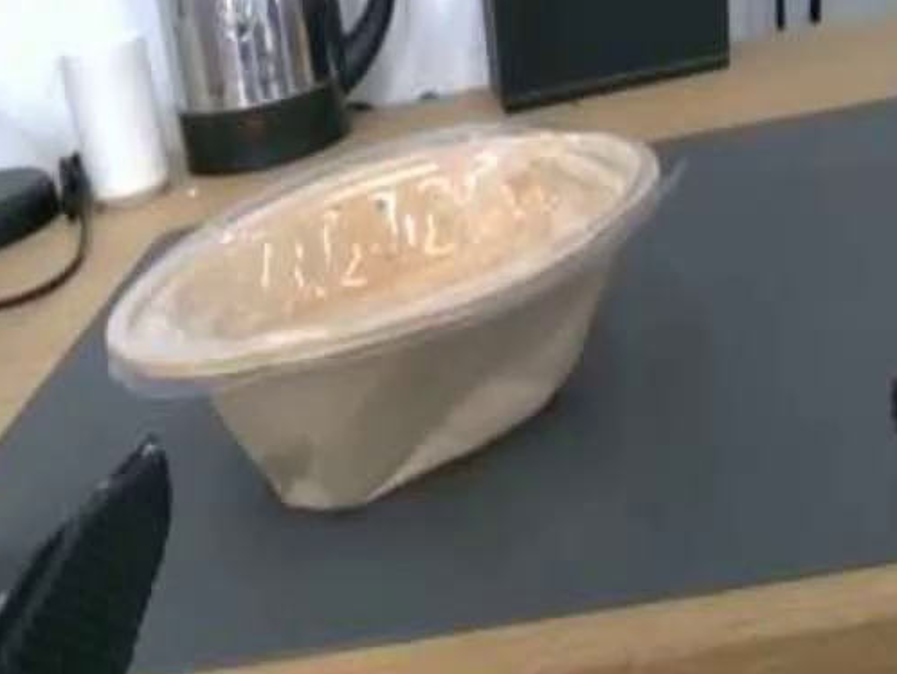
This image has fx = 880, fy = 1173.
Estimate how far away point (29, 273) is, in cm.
63.6
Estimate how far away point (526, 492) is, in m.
0.304
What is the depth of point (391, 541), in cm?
29.8
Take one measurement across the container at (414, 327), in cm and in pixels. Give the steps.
Actual span ≈ 13.1 cm
Opposite edges: (335, 162), (474, 449)
Span in the image = sqrt((474 - 335)^2 + (449 - 162)^2) = 319 px
